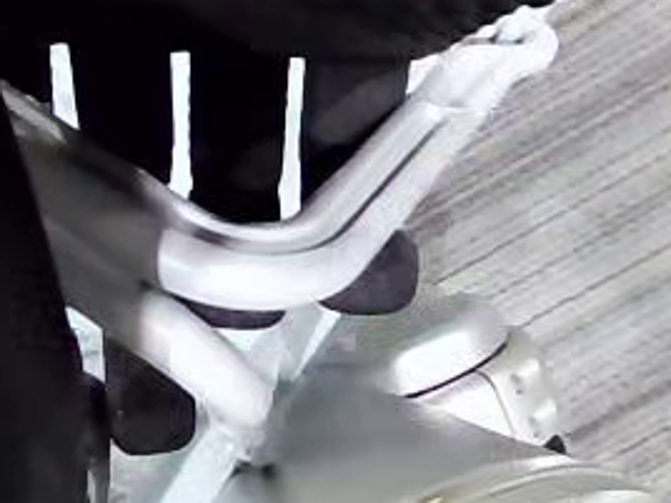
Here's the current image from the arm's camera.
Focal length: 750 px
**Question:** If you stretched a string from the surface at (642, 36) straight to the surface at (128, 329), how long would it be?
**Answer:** 65.5 centimeters

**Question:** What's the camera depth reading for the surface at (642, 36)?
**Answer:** 64.9 centimeters

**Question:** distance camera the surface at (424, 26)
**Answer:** 6.9 centimeters

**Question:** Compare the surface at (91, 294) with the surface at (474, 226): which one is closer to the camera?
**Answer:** The surface at (91, 294)

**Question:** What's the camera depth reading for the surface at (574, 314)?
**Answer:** 68.5 centimeters

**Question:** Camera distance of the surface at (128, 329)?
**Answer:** 9.0 centimeters

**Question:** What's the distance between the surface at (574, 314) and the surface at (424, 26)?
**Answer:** 65.1 centimeters

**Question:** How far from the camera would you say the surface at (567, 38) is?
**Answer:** 65.1 centimeters

